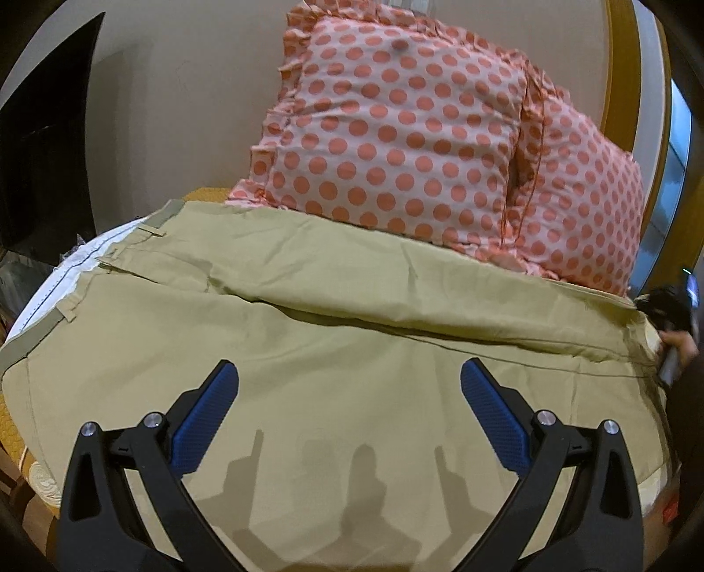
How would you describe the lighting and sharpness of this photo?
Indoor light, mostly clear, soft shadows
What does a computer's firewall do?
It filters network traffic to block connections that aren't allowed.
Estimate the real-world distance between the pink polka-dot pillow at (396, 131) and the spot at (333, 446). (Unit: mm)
402
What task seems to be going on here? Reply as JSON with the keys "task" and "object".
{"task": "handling or folding a garment", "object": "beige cloth garment"}
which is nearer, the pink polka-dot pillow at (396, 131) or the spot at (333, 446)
spot at (333, 446)
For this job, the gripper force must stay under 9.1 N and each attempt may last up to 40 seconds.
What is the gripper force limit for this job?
9.1 N
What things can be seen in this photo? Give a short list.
Beige garment, polka-dot pillows, gripper jaws, wall, dark panel, a person's hand
